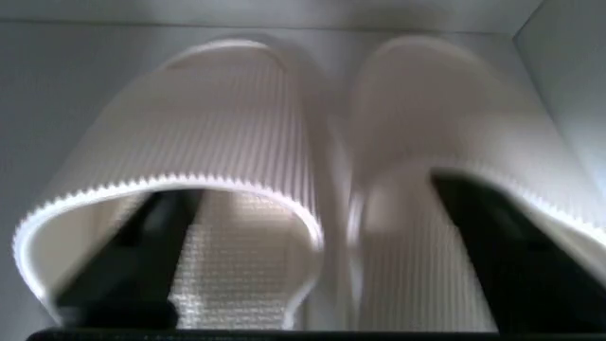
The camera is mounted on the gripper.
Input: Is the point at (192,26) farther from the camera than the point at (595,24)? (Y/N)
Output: Y
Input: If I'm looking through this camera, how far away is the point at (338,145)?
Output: about 15.6 cm
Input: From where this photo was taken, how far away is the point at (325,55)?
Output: about 17.7 cm
